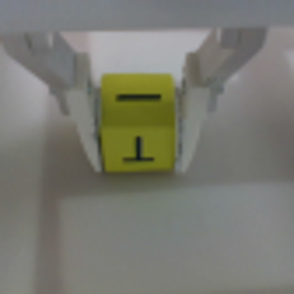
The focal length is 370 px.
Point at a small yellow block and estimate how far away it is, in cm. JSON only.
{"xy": [141, 131], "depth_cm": 16.5}
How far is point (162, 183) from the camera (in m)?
0.169
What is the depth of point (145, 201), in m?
0.162
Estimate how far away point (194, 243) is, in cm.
15.2
